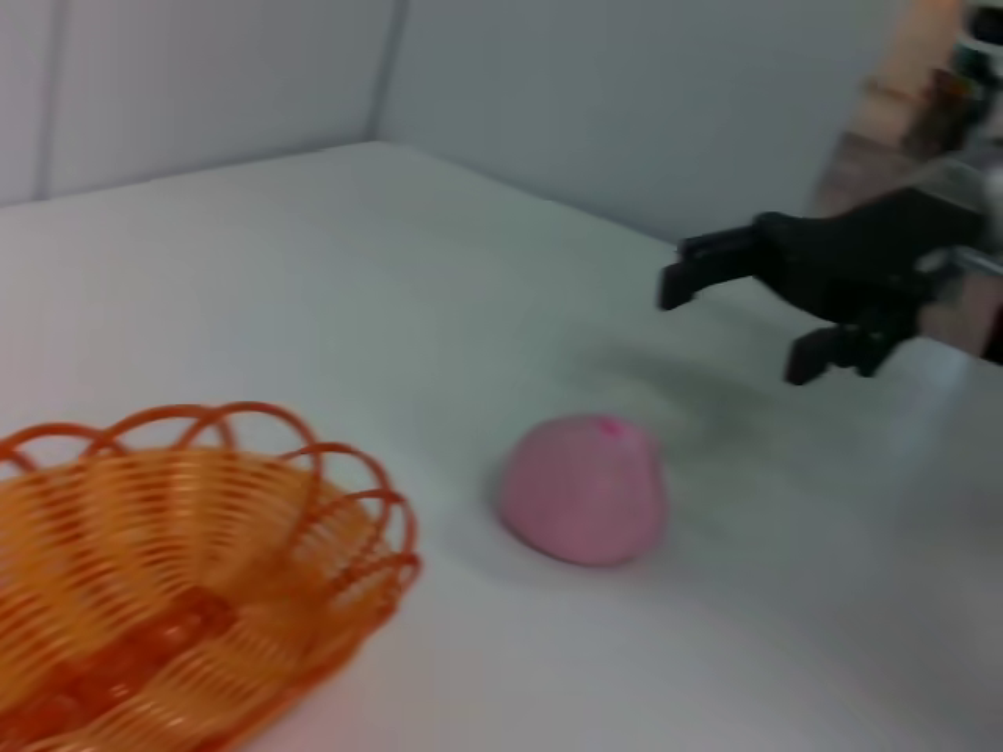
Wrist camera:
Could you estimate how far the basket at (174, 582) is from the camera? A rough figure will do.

11 inches

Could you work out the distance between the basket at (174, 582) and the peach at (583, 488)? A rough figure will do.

5 inches

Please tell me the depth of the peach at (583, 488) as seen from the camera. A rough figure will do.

13 inches

